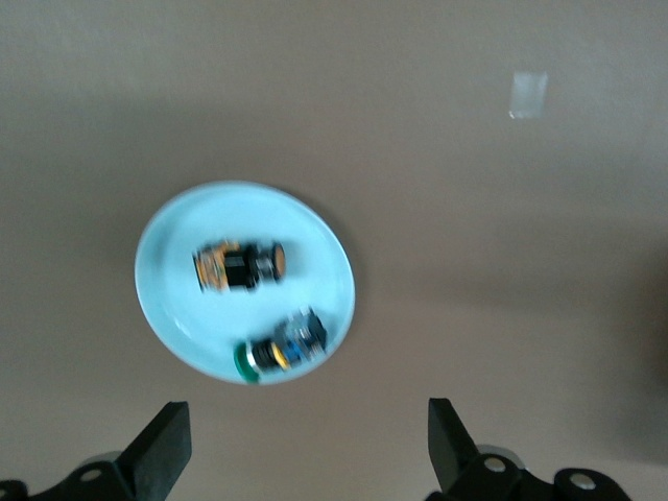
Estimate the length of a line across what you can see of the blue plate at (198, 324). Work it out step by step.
Actual span ≈ 18.4 cm
Edge pixels: (136, 282), (353, 282)
Span in pixels = 353 - 136 = 217 px
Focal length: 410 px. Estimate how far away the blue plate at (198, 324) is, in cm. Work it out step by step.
Depth = focal length · actual span / span in pixels = 410 · 18.4 / 217 = 34.8 cm
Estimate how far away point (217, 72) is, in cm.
29.6
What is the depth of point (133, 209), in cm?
33.6
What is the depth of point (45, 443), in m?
0.431
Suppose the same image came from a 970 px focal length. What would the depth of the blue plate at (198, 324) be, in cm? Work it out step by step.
Depth = focal length · actual span / span in pixels = 970 · 18.4 / 217 = 82.2 cm
